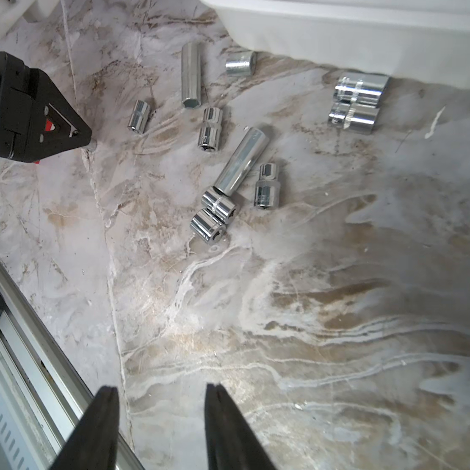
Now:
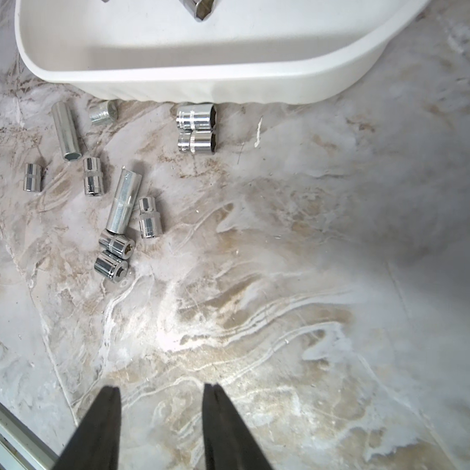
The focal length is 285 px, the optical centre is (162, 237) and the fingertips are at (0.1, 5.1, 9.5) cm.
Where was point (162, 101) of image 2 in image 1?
[320, 63]
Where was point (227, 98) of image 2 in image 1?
[413, 72]
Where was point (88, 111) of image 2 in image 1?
[220, 60]
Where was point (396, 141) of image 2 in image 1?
out of view
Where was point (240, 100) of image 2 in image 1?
[429, 78]
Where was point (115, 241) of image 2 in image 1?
[220, 202]
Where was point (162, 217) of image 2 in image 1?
[282, 190]
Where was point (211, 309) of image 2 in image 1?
[314, 303]
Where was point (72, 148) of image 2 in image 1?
[194, 94]
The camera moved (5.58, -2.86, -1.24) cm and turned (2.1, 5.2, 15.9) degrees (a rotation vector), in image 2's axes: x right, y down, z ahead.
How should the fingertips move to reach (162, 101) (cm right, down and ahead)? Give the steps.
Same point in image 1: (320, 63)
Lens distortion: small
Without the rotation = (320, 63) rotated by (-2.1, -5.2, -15.9) degrees = (237, 52)
Shift in x = 237 - 162 = 75 px
Pixels from centre = 237 - 162 = 75 px
Depth = (focal length * move right - pixels from centre * move ahead) / shift = (285 * 5.58 - 75 * (-1.24)) / 75 = (1590.3 - (-93)) / 75 = 1683.3 / 75 = 22.4 cm
Right of the camera: about 0.0 cm
Down from the camera: about -10.0 cm
From the fingertips = (right, down, depth) - fingertips = (0.0, -10.0, 22.4) - (0.1, 5.1, 9.5) = (-0.1, -15.1, 12.9) cm
Between the fingers? no
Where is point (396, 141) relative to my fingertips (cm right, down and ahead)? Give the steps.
Same point in image 1: out of view, so can't triangulate
Depth: about 16.0 cm
Right of the camera: about 13.2 cm
Down from the camera: about -5.0 cm
From the fingertips = (right, down, depth) - fingertips = (13.2, -5.0, 16.0) - (0.1, 5.1, 9.5) = (13.1, -10.1, 6.5) cm
Between the fingers? no
